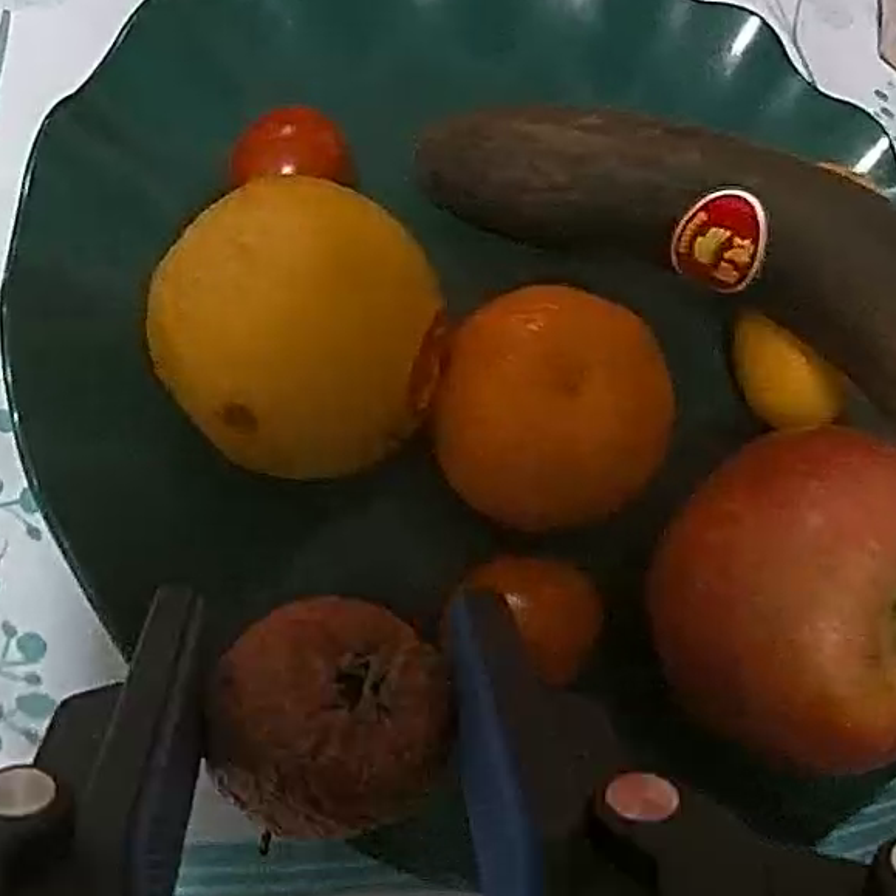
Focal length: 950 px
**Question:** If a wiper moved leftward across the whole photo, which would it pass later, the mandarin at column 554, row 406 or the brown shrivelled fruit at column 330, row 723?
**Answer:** the brown shrivelled fruit

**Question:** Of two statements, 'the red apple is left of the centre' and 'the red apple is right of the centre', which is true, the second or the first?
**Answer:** the second

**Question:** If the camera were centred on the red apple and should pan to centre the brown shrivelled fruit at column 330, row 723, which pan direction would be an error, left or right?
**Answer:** right

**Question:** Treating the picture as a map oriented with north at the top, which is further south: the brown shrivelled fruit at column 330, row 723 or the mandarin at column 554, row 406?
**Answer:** the brown shrivelled fruit

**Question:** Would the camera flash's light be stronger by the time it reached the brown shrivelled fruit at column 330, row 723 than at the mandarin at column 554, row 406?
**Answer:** yes

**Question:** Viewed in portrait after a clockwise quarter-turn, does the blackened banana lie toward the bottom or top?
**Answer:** bottom

